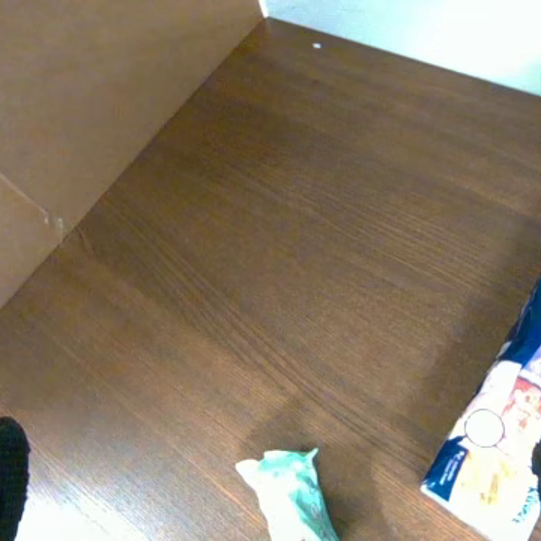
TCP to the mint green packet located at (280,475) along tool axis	19.8 cm
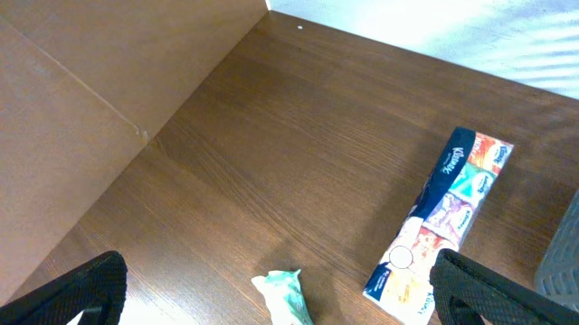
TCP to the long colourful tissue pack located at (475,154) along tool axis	28.0 cm
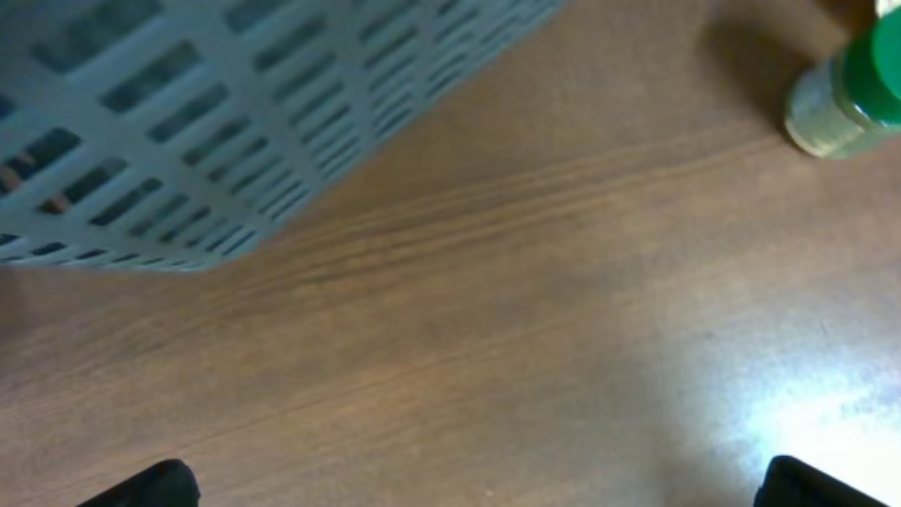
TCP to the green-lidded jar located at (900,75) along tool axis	25.5 cm
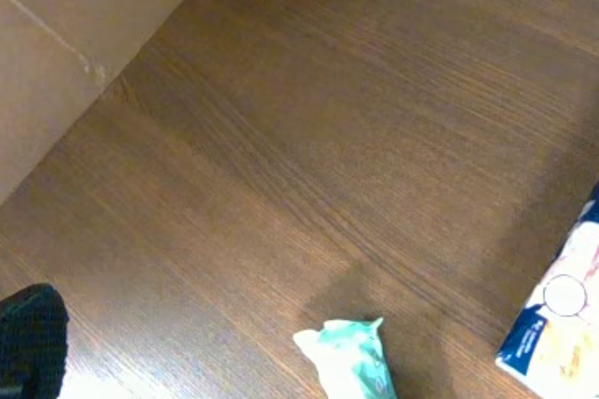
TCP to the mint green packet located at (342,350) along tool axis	19.7 cm
